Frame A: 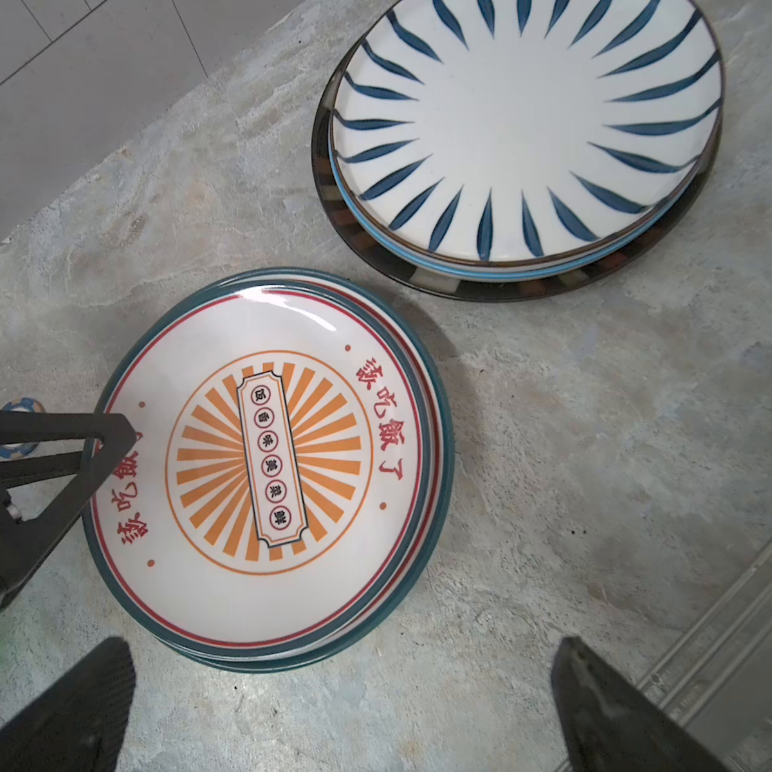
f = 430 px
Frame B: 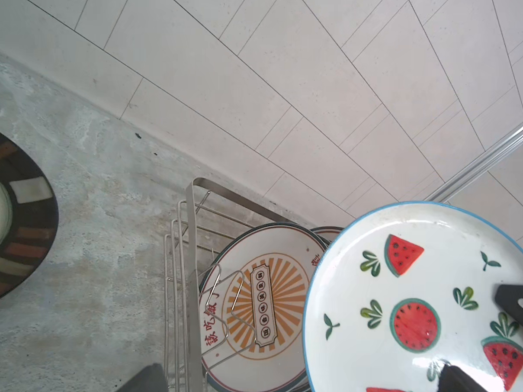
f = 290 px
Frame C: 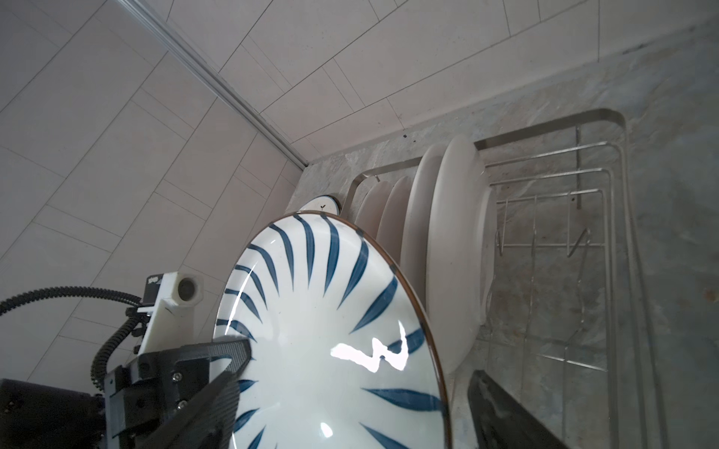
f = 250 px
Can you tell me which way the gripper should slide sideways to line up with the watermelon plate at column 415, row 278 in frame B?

right

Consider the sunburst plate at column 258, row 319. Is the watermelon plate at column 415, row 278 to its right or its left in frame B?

right

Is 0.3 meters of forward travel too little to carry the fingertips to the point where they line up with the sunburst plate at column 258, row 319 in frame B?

no

